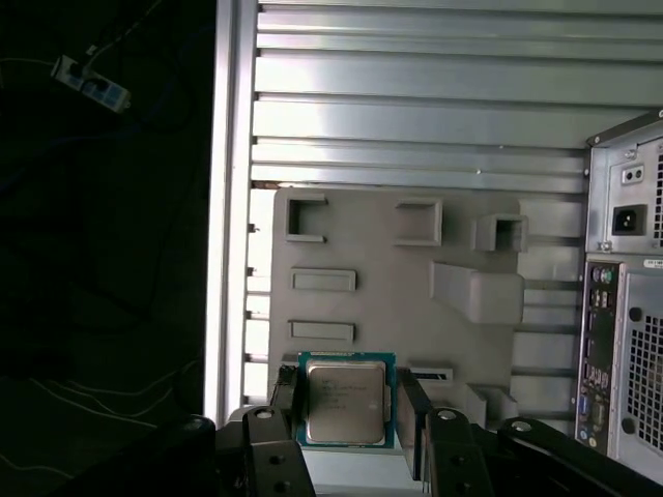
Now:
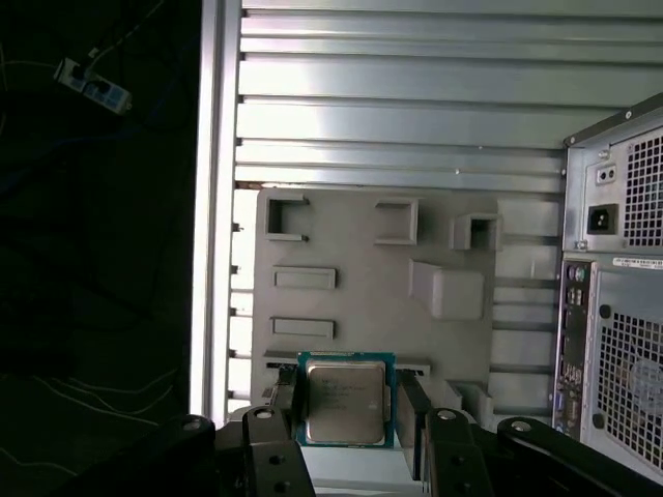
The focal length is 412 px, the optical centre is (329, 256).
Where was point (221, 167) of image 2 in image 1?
[236, 166]
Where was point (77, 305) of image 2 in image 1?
[75, 307]
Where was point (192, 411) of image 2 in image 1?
[206, 417]
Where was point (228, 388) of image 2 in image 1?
[244, 393]
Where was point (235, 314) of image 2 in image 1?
[251, 317]
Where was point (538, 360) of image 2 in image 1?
[559, 363]
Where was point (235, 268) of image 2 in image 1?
[251, 270]
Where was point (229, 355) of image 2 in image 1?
[244, 359]
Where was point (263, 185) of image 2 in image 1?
[279, 185]
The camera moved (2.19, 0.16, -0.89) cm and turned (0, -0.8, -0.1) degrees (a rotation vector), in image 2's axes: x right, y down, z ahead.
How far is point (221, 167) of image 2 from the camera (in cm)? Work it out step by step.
Same point in image 1: (236, 166)
Lens distortion: small
Corrected for the turn = (236, 166) rotated by (0, 0.8, 0.1) degrees = (242, 166)
Shift in x = 242 − 221 = 21 px
Pixels from centre = 242 − 329 = -87 px
Depth = (focal length × move right − pixels from centre × move ahead) ÷ shift = (412 × 2.19 − (-87) × (-0.89)) ÷ 21 = (902.28 − 77.43) ÷ 21 = 824.85 ÷ 21 = 39.3 cm
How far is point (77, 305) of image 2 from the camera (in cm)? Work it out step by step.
Same point in image 1: (75, 307)
Lens distortion: small
Corrected for the turn = (75, 307) rotated by (0, 0.8, 0.1) degrees = (83, 306)
Shift in x = 83 − 77 = 6 px, too small to triangulate
Depth by eye ≈ 126.7 cm
